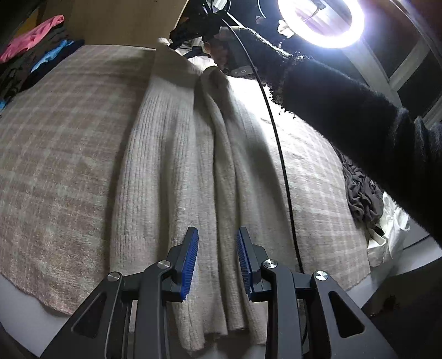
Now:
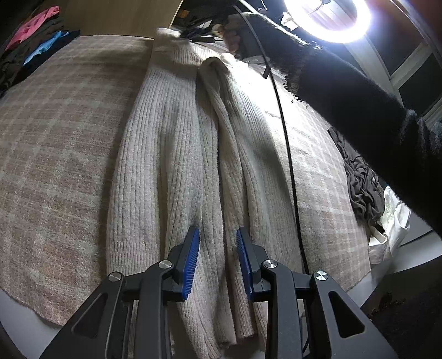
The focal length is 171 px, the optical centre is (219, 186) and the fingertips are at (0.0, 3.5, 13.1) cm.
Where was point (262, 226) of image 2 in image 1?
[252, 224]
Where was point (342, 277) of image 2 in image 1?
[339, 279]
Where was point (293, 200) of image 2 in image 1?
[287, 203]
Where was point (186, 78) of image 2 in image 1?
[185, 89]
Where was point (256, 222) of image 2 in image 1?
[246, 220]
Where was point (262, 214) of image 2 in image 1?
[253, 213]
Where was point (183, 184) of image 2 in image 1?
[181, 186]
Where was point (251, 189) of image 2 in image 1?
[242, 191]
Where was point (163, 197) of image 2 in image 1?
[163, 198]
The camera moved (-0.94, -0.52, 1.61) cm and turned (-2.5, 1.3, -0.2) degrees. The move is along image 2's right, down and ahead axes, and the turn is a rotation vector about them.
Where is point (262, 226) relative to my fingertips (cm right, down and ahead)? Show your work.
Match in image 1: (252, 224)
Lens distortion: too large to triangulate
Estimated depth ≈ 13.3 cm
Right of the camera ≈ 3.5 cm
Down from the camera ≈ 3.3 cm
Offset = (right, down, depth) − fingertips = (3.5, 3.3, 13.3) − (0.0, 3.5, 13.1) = (3.5, -0.2, 0.2) cm
Between the fingers? maybe
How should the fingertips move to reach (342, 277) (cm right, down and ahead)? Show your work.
Match in image 1: (339, 279)
Lens distortion: too large to triangulate
Estimated depth ≈ 21.1 cm
Right of the camera ≈ 22.0 cm
Down from the camera ≈ 16.4 cm
Offset = (right, down, depth) − fingertips = (22.0, 16.4, 21.1) − (0.0, 3.5, 13.1) = (22.0, 12.9, 8.0) cm
Between the fingers? no
